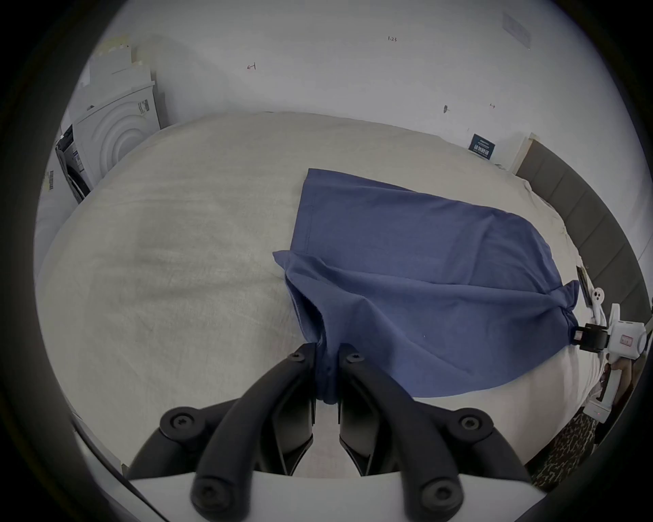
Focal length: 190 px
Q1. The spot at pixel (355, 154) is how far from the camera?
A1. 389 millimeters

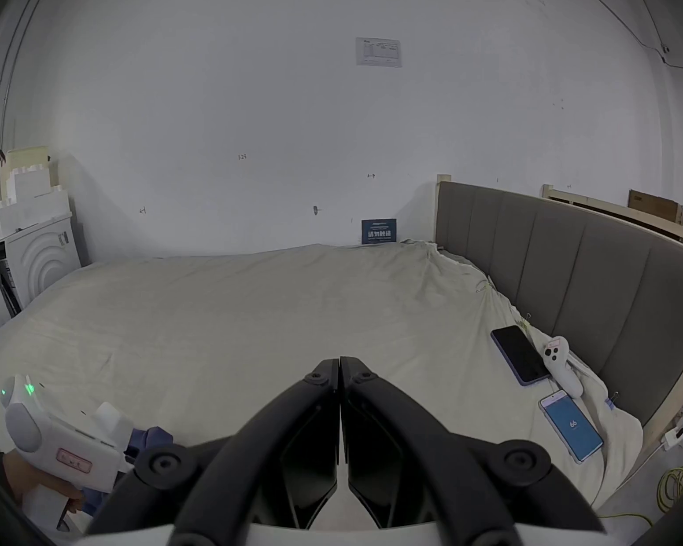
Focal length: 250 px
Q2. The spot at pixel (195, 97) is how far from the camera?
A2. 881 millimeters

